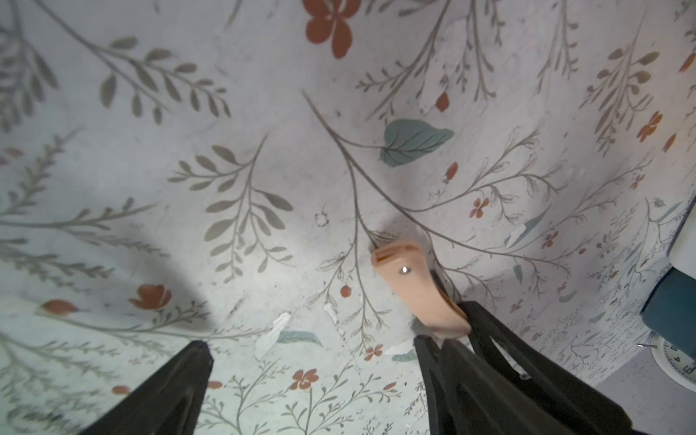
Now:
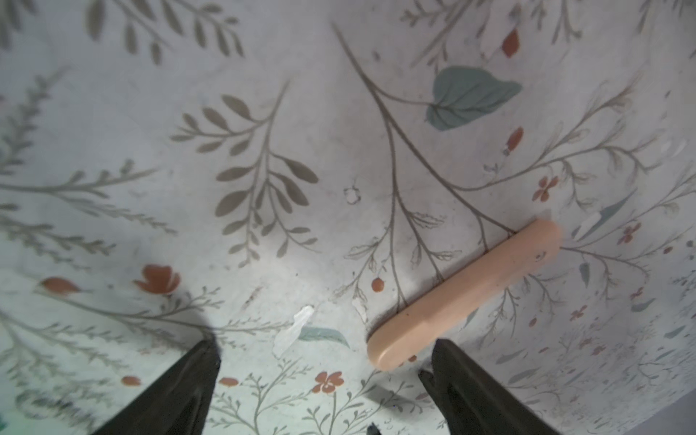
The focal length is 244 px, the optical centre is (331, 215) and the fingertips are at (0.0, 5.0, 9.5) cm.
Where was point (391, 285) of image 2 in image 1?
[357, 291]
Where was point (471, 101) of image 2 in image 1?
[415, 144]
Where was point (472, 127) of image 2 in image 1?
[417, 163]
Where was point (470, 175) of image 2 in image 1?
[418, 199]
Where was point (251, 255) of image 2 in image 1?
[235, 272]
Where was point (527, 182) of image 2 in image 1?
[464, 203]
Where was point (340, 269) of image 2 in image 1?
[313, 280]
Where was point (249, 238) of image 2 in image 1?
[234, 258]
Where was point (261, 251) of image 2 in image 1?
[244, 268]
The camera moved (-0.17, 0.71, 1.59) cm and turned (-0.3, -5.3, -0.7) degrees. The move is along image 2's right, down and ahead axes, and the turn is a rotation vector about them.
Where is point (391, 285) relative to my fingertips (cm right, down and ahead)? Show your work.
Match in image 1: (357, 291)
Lens distortion: small
With the camera's turn undone = (357, 291) rotated by (0.3, 5.3, 0.7) degrees = (379, 291)
Shift in x = 379 - 391 = -12 px
Pixels from centre = 379 - 331 = 48 px
Depth = (focal length * move right - pixels from centre * move ahead) / shift = (244 * (-0.17) - 48 * 1.59) / (-12) = (-41.48 - 76.32) / (-12) = -117.8 / (-12) = 9.8 cm
Right of the camera: about 2.4 cm
Down from the camera: about 2.6 cm
Offset = (right, down, depth) - fingertips = (2.4, 2.6, 9.8) - (0.0, 5.0, 9.5) = (2.4, -2.4, 0.3) cm
Would the fingertips close on that exact spot? no
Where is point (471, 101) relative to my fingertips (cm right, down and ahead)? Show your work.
Match in image 1: (415, 144)
Lens distortion: small
With the camera's turn undone = (415, 144) rotated by (0.3, 5.3, 0.7) degrees = (442, 141)
Shift in y = 141 - 101 = 40 px
Pixels from centre = 141 - 215 = -74 px
Depth = (focal length * move down - pixels from centre * move ahead) / shift = (244 * 0.71 - (-74) * 1.59) / 40 = (173.24 - (-117.66)) / 40 = 290.9 / 40 = 7.3 cm
Right of the camera: about 4.2 cm
Down from the camera: about -3.2 cm
Offset = (right, down, depth) - fingertips = (4.2, -3.2, 7.3) - (0.0, 5.0, 9.5) = (4.2, -8.2, -2.2) cm
Would the fingertips close on that exact spot? no
